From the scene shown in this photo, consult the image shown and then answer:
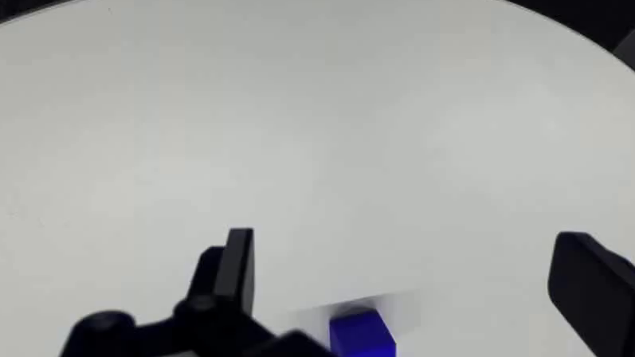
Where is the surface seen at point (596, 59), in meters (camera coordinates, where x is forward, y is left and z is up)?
(0.485, -0.241, 0.103)

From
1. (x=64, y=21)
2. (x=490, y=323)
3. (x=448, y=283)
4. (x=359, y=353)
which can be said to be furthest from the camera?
(x=490, y=323)

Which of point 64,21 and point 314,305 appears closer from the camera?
point 64,21

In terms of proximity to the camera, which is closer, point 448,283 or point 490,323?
point 448,283

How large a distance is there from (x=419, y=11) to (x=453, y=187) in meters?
0.164

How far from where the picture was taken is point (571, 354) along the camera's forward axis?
65.0 centimetres

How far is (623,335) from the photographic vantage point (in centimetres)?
13.0

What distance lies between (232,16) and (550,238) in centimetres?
38.7

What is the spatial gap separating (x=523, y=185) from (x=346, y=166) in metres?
0.180

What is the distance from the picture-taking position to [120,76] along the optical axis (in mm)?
378

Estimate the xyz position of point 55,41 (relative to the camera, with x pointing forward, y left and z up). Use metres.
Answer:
(0.357, 0.175, 0.092)

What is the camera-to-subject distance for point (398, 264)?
519 millimetres

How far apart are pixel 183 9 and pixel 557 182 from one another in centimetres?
37.9

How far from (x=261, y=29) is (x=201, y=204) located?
5.74 inches

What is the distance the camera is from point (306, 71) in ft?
1.360

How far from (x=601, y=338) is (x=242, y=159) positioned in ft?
1.061

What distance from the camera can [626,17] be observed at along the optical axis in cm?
140.9

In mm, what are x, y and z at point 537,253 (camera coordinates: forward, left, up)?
(566, -223, -77)

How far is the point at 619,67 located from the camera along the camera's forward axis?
495 millimetres

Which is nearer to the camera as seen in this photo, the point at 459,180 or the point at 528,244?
the point at 459,180

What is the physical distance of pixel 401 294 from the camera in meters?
0.536

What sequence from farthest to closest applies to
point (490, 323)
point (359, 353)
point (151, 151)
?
point (490, 323)
point (359, 353)
point (151, 151)

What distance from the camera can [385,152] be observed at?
0.465 m
